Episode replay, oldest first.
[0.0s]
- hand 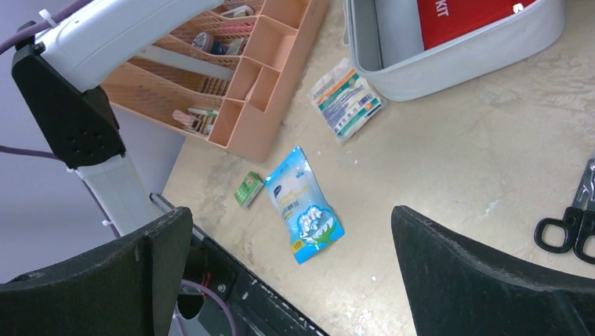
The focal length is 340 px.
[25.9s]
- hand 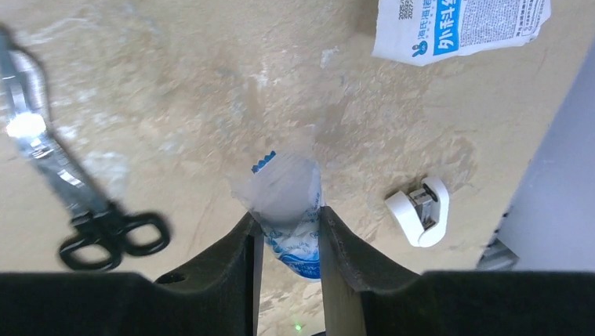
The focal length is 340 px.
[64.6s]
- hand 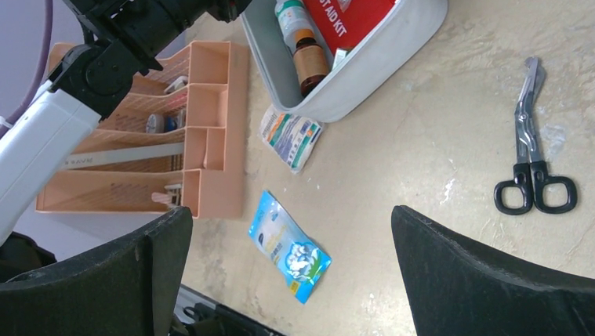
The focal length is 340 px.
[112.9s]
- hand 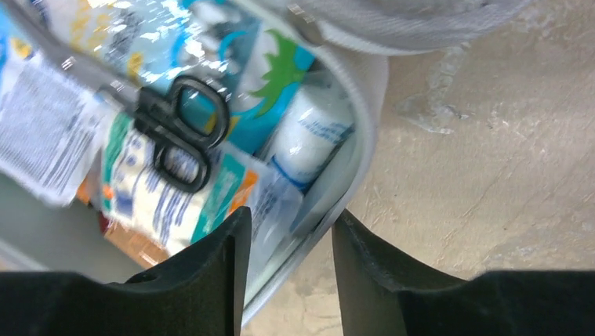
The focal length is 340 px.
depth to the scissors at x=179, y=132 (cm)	16.5
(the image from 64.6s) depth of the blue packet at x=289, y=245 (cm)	50.9
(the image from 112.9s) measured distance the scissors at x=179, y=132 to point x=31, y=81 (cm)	10.7
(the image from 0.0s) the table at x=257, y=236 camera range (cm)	58.0
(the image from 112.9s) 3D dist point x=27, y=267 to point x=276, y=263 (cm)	17.4
